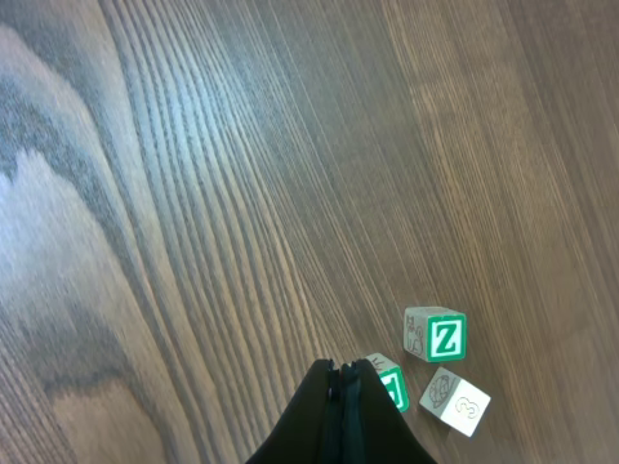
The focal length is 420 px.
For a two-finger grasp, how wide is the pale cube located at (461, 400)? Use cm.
4.0 centimetres.
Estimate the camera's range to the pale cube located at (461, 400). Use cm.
27.6 centimetres.
